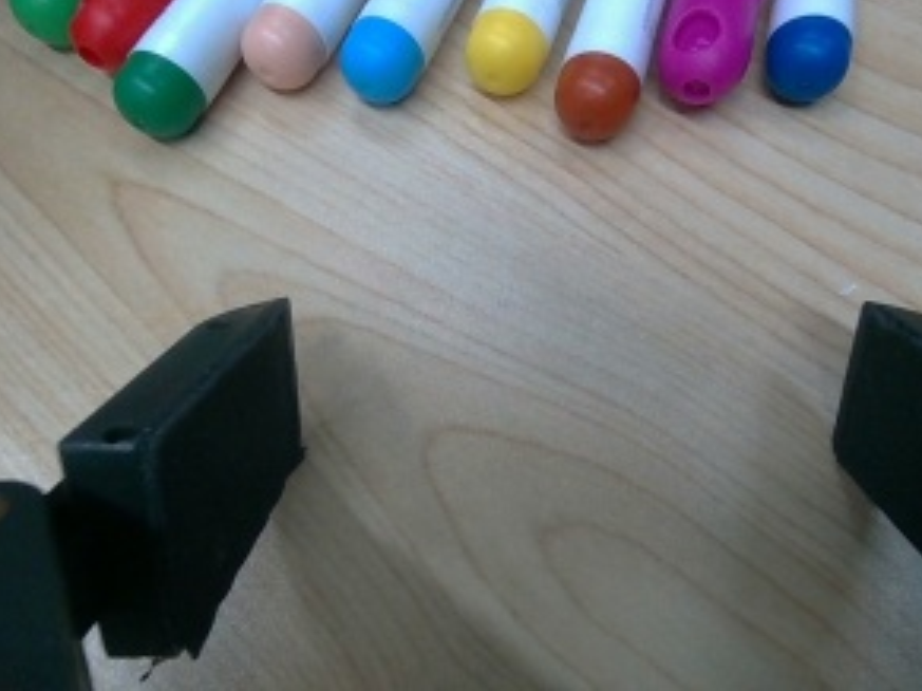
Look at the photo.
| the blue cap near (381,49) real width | 1.4 cm. |
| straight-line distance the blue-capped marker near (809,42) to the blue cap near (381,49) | 7.7 cm. |
